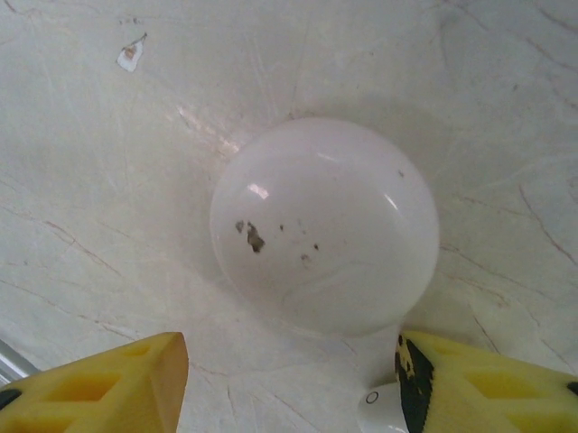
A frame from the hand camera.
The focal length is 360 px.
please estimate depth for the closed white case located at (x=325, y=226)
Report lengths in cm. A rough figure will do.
Roughly 7 centimeters from the viewpoint.
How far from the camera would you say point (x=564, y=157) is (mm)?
Roughly 67 millimeters from the viewpoint.
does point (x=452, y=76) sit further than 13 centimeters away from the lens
No
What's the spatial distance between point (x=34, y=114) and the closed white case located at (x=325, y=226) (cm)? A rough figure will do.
It's about 10 centimeters.
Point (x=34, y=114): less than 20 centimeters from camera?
Yes
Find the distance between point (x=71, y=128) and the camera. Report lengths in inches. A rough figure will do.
About 4 inches.
